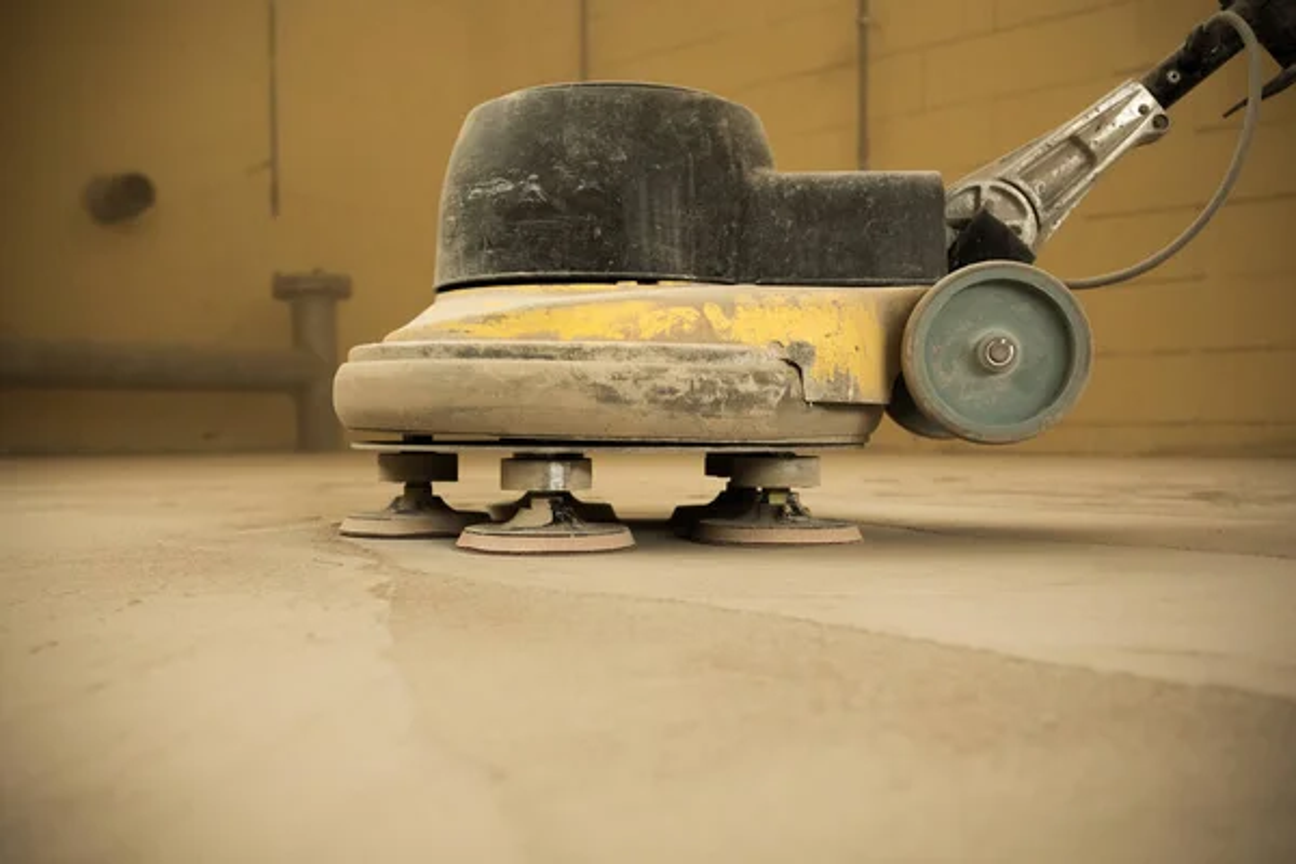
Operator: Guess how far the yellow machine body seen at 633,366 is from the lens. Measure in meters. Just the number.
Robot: 1.43
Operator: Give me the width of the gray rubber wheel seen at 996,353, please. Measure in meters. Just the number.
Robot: 0.13
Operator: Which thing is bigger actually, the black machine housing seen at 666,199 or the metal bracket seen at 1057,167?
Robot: black machine housing
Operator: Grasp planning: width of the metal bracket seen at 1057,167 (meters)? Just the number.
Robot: 0.06
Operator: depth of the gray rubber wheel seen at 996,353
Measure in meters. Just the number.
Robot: 1.44
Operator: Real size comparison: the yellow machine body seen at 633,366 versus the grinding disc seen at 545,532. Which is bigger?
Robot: yellow machine body
